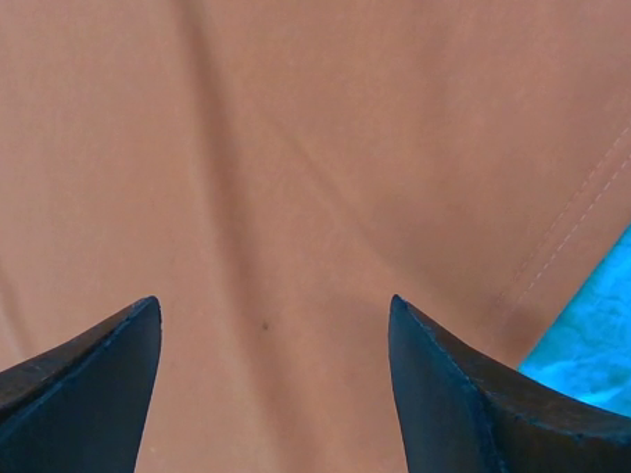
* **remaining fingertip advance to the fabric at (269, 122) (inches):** 4
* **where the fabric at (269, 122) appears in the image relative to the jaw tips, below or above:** above
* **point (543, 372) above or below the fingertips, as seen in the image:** below
